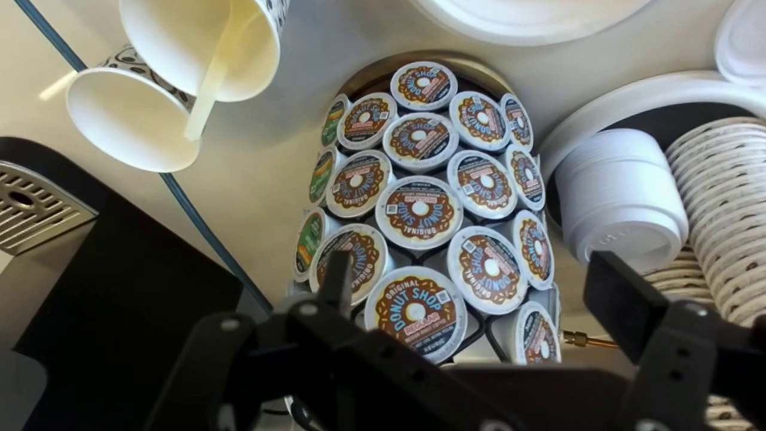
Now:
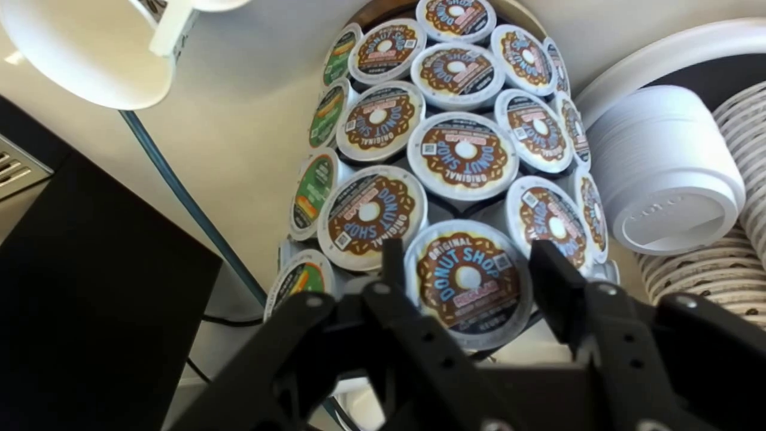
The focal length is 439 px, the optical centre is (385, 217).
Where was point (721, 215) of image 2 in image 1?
[667, 243]
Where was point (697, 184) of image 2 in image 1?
[642, 218]
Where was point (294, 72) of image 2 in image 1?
[299, 125]
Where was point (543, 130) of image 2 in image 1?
[489, 184]
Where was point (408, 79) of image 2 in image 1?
[380, 147]
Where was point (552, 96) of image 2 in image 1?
[503, 149]
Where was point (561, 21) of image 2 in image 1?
[523, 76]
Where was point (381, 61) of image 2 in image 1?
[361, 131]
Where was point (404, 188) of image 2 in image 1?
[372, 242]
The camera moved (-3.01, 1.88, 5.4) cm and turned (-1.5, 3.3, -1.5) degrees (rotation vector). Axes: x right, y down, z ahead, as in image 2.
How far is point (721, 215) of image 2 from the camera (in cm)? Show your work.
Match in image 1: (667, 243)
Lens distortion: small
Corrected for the turn = (667, 243) rotated by (1.5, -3.3, 1.5) degrees = (632, 238)
Disparity in x = 632 - 721 = -89 px
Pixels from centre = 632 - 385 = 247 px
Depth = (focal length * move right - pixels from centre * move ahead) / disparity = (439 * (-3.01) - 247 * 5.4) / (-89) = (-1321.39 - 1333.8) / (-89) = -2655.19 / (-89) = 29.8 cm
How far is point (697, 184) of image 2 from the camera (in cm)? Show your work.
Match in image 1: (642, 218)
Lens distortion: small
Corrected for the turn = (642, 218) rotated by (1.5, -3.3, 1.5) degrees = (609, 213)
Disparity in x = 609 - 697 = -88 px
Pixels from centre = 609 - 385 = 224 px
Depth = (focal length * move right - pixels from centre * move ahead) / disparity = (439 * (-3.01) - 224 * 5.4) / (-88) = (-1321.39 - 1209.6) / (-88) = -2530.99 / (-88) = 28.8 cm
